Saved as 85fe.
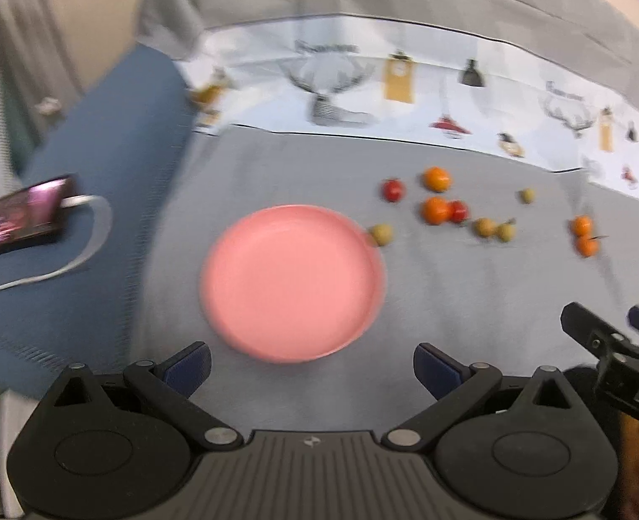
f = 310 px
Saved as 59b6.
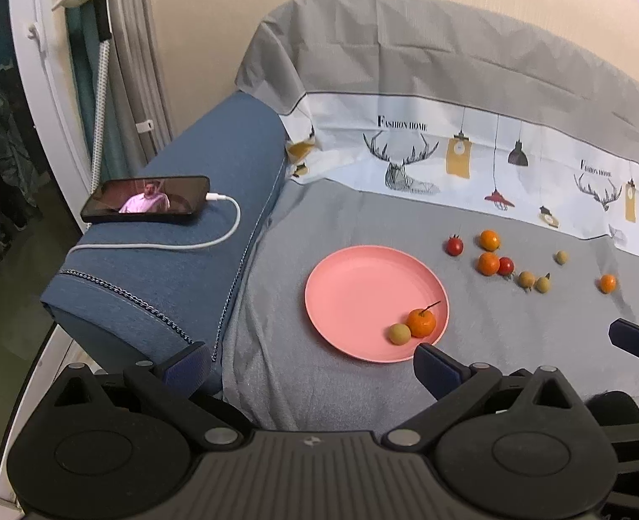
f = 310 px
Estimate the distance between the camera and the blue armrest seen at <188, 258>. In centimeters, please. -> 30.6 centimetres
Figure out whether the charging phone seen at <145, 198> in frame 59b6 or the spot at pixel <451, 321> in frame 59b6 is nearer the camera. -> the charging phone seen at <145, 198> in frame 59b6
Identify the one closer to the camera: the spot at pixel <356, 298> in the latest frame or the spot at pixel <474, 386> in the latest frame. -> the spot at pixel <474, 386> in the latest frame
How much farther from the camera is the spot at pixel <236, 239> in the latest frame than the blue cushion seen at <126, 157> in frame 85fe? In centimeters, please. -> 8.7 centimetres
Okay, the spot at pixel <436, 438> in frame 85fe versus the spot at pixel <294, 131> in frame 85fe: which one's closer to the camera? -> the spot at pixel <436, 438> in frame 85fe
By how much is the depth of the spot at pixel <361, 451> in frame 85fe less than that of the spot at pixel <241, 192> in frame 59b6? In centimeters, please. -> 37.7 centimetres
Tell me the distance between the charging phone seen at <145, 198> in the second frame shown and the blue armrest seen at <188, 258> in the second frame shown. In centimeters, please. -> 9.8 centimetres
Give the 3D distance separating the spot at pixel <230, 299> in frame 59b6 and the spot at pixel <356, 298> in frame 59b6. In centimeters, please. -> 17.3 centimetres
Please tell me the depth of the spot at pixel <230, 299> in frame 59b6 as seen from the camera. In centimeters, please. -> 39.1 centimetres
